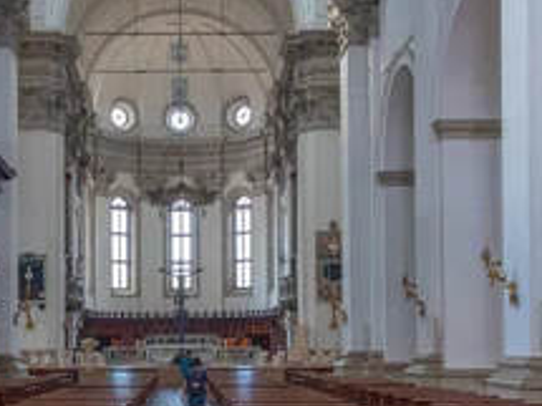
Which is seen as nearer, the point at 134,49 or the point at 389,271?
the point at 389,271

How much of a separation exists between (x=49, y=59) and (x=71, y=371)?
10.1 m

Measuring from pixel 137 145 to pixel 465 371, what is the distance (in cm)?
3839

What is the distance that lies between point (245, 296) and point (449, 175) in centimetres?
3648

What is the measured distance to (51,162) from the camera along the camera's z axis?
39562 mm

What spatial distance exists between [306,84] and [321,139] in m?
1.64

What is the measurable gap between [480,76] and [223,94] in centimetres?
3792

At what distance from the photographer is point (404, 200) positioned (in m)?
26.0

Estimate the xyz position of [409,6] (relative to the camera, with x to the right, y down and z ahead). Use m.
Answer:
(2.40, -3.41, 24.52)

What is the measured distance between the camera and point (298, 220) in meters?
40.3

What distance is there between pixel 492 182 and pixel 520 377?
575 cm

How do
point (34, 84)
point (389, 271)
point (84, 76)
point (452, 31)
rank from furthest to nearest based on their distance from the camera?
point (84, 76)
point (34, 84)
point (389, 271)
point (452, 31)

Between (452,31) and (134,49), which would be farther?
(134,49)

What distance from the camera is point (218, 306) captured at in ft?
187

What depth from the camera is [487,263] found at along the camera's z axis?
17311 mm

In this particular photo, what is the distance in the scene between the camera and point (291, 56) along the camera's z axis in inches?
1599

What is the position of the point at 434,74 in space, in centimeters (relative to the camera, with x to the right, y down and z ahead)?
(248, -196, 2155)

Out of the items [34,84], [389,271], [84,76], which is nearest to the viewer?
[389,271]

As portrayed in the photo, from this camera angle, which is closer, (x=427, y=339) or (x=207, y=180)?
(x=427, y=339)

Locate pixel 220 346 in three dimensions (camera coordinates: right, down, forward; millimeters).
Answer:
(-1614, 4557, 44856)

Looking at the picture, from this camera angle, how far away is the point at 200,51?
57.1 m

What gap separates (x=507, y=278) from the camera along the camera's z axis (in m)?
16.5

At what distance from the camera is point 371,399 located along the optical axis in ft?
59.7
